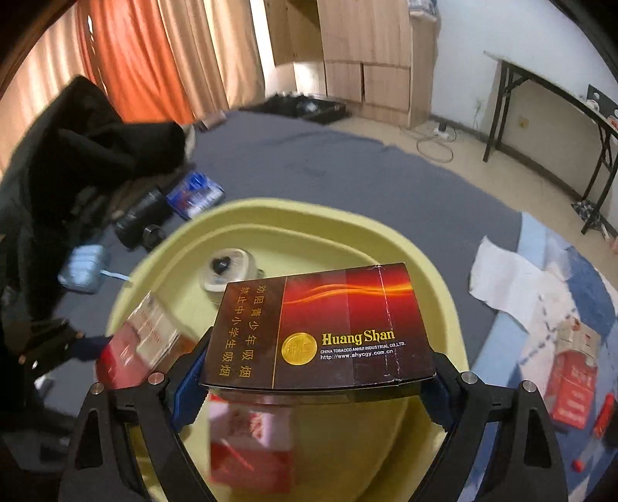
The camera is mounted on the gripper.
Question: Checking: how far is the grey cover located at (348, 173) from the spot at (333, 331) in mm? A rough figure will do.
Answer: 279 millimetres

Question: Distance from the spot at (370, 70) to the spot at (316, 198) in mm? A rough figure will do.
Answer: 1602 millimetres

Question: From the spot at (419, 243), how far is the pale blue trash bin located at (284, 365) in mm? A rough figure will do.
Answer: not in frame

